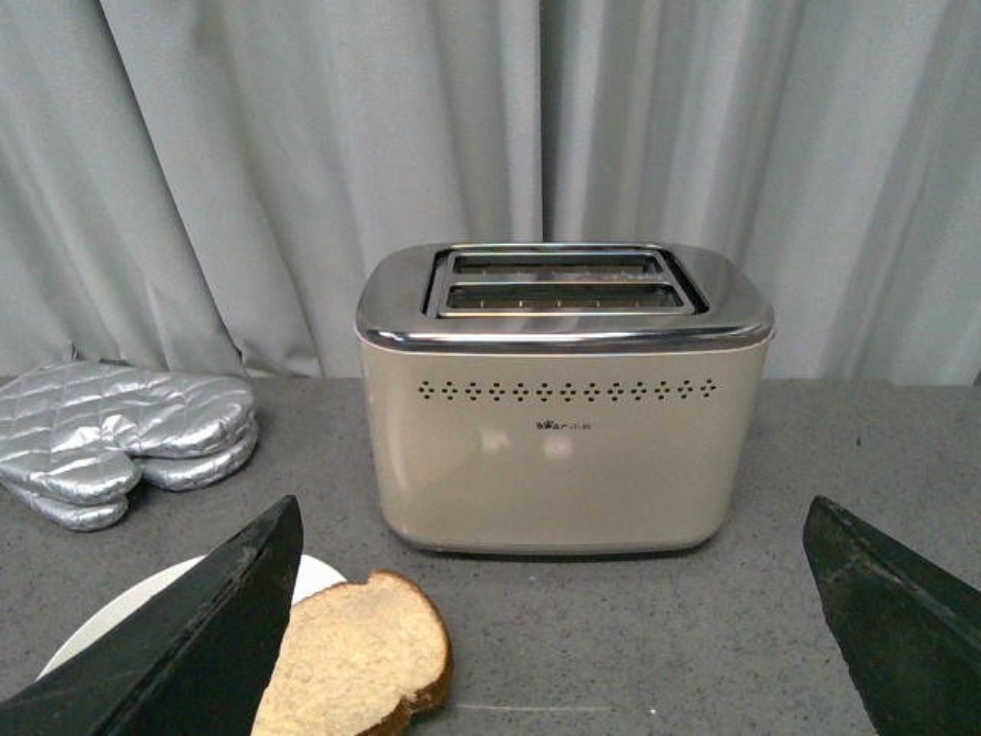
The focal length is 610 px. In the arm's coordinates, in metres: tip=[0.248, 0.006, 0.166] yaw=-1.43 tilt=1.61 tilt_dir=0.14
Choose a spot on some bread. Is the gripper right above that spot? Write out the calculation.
Bread: at (365, 652)
Where the gripper would land: below the picture
Gap right in the picture ≈ -0.084 m
Gap up in the picture ≈ 0.145 m
Picture right, in the arm's axes = (cos(yaw), sin(yaw)) = (cos(-1.43), sin(-1.43)) = (0.140, -0.990)
Picture up, in the arm's axes = (-sin(yaw), cos(yaw)) = (0.990, 0.140)
Move = gap right × picture right + gap up × picture up = -0.084 × (0.140, -0.990) + 0.145 × (0.990, 0.140) = (0.132, 0.103) m
Goal = tip + move = (0.248, 0.006) + (0.132, 0.103) = (0.380, 0.109) m
Length of the move = √(0.132² + 0.103²) = 0.167 m
Lined up (within 0.02 m)? 0.167 ≥ 0.02, so no
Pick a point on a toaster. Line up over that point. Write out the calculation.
Toaster: at (560, 390)
Where the gripper would land: below the picture
Gap right in the picture ≈ 0.026 m
Gap up in the picture ≈ 0.221 m
Picture right, in the arm's axes = (cos(yaw), sin(yaw)) = (cos(-1.43), sin(-1.43)) = (0.140, -0.990)
Picture up, in the arm's axes = (-sin(yaw), cos(yaw)) = (0.990, 0.140)
Move = gap right × picture right + gap up × picture up = 0.026 × (0.140, -0.990) + 0.221 × (0.990, 0.140) = (0.222, 0.005) m
Goal = tip + move = (0.248, 0.006) + (0.222, 0.005) = (0.470, 0.011) m
Length of the move = √(0.222² + 0.005²) = 0.222 m
Lined up before moving (within 0.02 m)? 0.222 ≥ 0.02, so no
